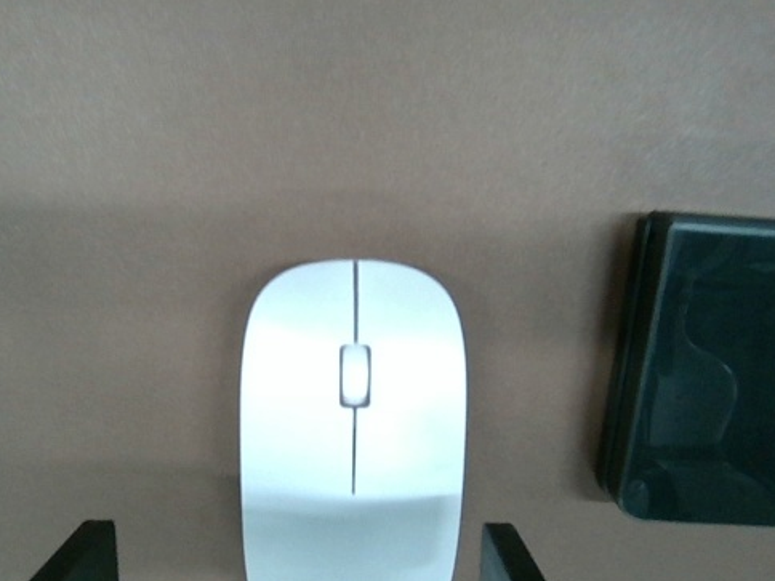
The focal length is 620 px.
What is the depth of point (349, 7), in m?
0.151
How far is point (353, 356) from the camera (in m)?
0.147
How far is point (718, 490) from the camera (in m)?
0.167
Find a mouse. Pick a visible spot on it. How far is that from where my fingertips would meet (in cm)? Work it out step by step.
Where the fingertips would meet: at (299, 561), depth ≈ 16.4 cm
Mouse: at (353, 360), depth ≈ 14.7 cm
Forward = object depth - fingertip depth = 14.7 - 16.4 = -1.7 cm
Right of the fingertips ≈ 1.4 cm
Down from the fingertips ≈ -5.4 cm
Distance = √(forward² + right² + down²) = √((-1.7)² + 1.4² + (-5.4)²) = 5.8 cm
